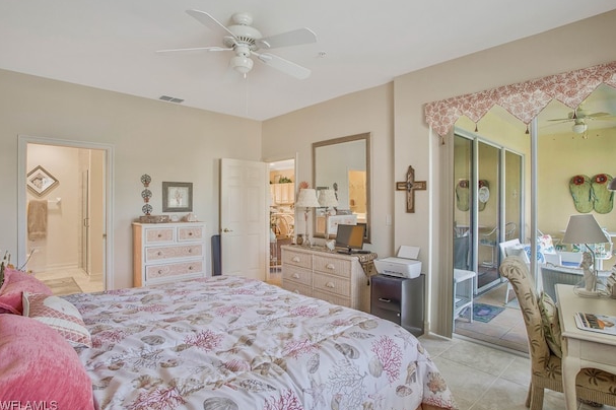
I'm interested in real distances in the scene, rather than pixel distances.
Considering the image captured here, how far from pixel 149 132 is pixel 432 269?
3.99 metres

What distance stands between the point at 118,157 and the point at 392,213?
138 inches

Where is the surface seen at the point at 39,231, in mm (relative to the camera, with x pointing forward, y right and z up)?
(6349, -5010, -499)

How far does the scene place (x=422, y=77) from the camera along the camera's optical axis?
11.5 feet

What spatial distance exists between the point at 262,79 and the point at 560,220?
129 inches

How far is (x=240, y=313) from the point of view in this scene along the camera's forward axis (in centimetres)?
205

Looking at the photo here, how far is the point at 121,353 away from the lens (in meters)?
1.52

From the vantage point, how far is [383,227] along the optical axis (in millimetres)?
3998

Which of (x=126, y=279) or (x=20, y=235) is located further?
(x=126, y=279)

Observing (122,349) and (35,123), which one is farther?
(35,123)

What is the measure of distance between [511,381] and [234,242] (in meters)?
3.91

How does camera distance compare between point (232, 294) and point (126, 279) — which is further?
point (126, 279)

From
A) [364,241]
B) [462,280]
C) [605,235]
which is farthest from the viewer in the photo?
[364,241]

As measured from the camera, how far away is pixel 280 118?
5427 mm

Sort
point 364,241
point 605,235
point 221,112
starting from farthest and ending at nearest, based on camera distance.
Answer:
point 221,112 → point 364,241 → point 605,235

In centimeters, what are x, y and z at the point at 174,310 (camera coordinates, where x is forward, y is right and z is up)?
(214, -84, -66)

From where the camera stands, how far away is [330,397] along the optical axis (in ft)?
4.56

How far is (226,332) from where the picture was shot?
1.79 metres

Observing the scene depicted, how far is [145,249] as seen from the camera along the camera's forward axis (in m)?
4.18

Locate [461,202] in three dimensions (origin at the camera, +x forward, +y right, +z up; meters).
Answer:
(3.57, 1.64, 0.03)

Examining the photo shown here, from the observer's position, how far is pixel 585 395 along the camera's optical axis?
1.76 m

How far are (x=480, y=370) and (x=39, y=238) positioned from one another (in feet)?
24.4

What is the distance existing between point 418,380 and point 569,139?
2.47 metres
